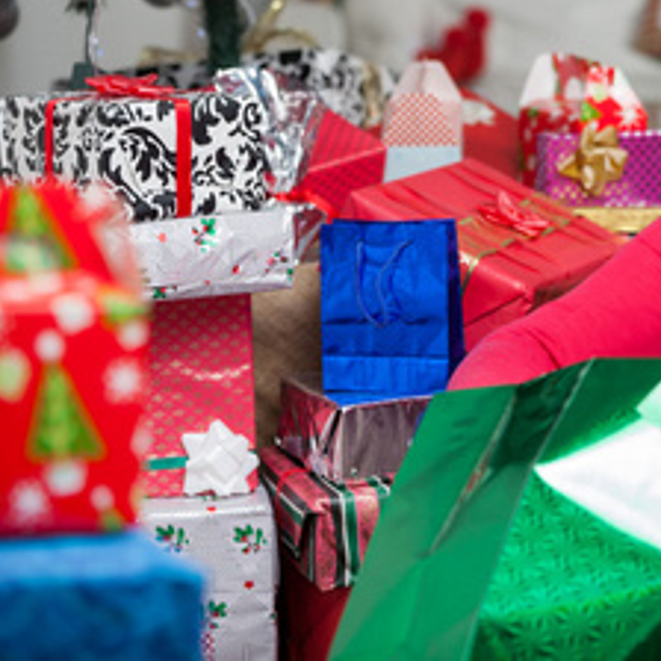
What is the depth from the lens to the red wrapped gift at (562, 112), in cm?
317.4
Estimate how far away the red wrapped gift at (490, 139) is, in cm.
327.7
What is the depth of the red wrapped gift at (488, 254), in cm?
286.3
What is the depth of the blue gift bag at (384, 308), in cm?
272.4
